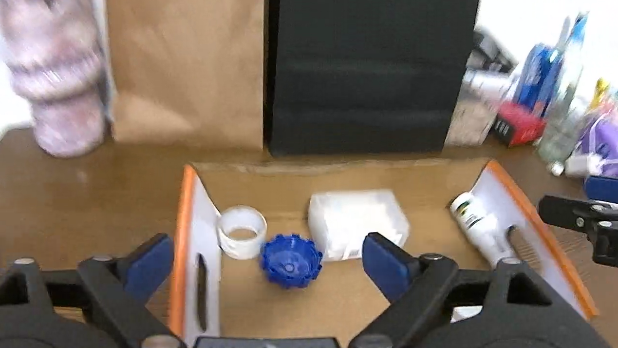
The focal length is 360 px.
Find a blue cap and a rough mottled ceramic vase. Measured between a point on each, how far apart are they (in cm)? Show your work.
Blue cap: at (290, 260), depth: about 30.8 cm
Rough mottled ceramic vase: at (47, 18), depth: about 32.9 cm
Offset in the image plane: about 35.8 cm
Depth offset = 32.9 - 30.8 = 2.1 cm
Total distance = sqrt(offset in the image plane^2 + depth offset^2) = sqrt(35.8^2 + 2.1^2) = 35.9 cm
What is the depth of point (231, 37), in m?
0.417
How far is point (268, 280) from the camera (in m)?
0.309
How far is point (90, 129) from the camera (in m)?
0.451
